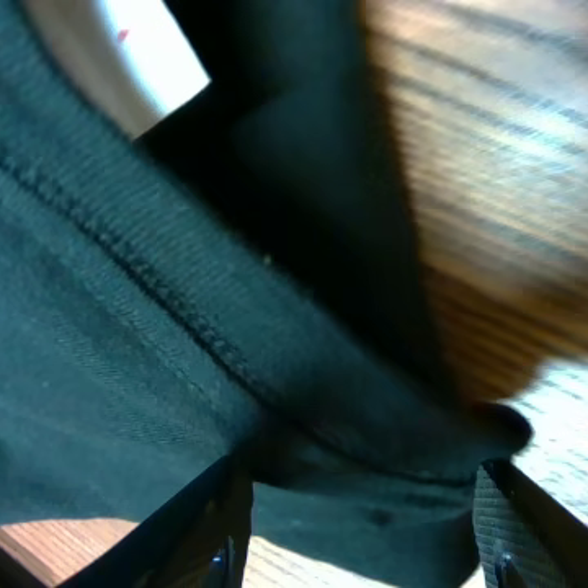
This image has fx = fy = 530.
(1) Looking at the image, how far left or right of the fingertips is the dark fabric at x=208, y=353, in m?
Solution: Left 0.031 meters.
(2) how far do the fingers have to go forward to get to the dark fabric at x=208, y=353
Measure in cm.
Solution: Approximately 2.2 centimeters.
